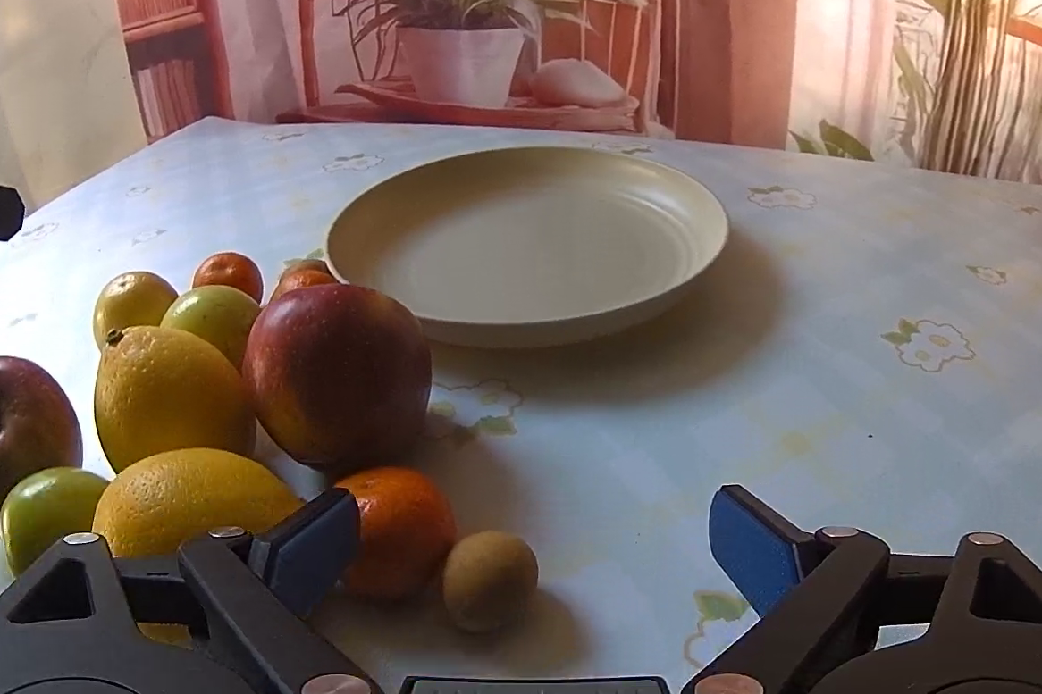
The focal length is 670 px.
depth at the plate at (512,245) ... 35 cm.
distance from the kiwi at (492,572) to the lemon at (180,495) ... 8 cm.
